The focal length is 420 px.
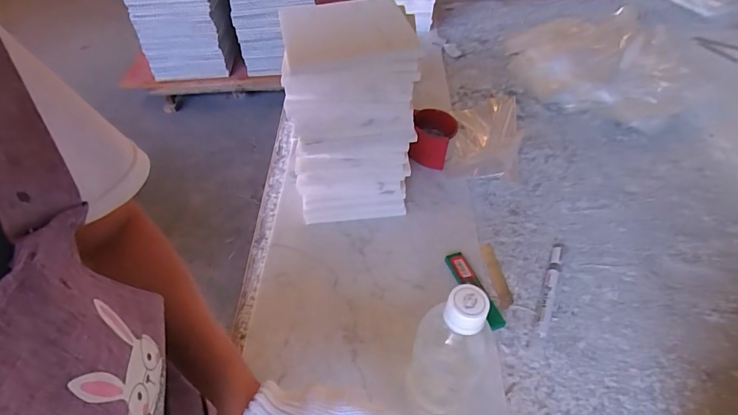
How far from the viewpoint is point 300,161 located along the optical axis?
0.580m

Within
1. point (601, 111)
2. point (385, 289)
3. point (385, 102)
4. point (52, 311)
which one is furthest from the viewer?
point (601, 111)

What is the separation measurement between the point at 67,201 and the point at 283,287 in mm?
399

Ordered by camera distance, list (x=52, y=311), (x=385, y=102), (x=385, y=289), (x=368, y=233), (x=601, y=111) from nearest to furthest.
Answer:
(x=52, y=311) < (x=385, y=102) < (x=385, y=289) < (x=368, y=233) < (x=601, y=111)

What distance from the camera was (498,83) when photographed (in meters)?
0.897

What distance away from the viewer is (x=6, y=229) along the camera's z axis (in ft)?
0.527

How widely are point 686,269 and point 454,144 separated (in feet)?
1.207

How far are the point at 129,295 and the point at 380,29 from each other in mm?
414

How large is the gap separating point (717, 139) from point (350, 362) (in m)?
0.734

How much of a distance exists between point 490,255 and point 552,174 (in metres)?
0.212

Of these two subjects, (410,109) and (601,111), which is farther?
(601,111)

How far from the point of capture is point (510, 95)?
2.860 ft

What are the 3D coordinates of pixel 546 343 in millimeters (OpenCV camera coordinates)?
(212, 164, 517)

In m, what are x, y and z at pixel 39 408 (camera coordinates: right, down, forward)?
(-0.135, 0.082, 0.161)

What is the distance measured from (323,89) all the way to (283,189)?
0.250 metres

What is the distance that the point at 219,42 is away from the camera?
2082 mm

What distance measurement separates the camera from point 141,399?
21.9 cm

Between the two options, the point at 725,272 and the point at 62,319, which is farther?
the point at 725,272

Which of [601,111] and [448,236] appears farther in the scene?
[601,111]

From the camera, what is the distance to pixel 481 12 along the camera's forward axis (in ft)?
3.729

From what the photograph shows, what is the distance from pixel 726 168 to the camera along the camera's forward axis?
725mm

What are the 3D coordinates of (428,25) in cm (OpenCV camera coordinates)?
(14.1, -44.1, 104.6)

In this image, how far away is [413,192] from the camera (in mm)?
674
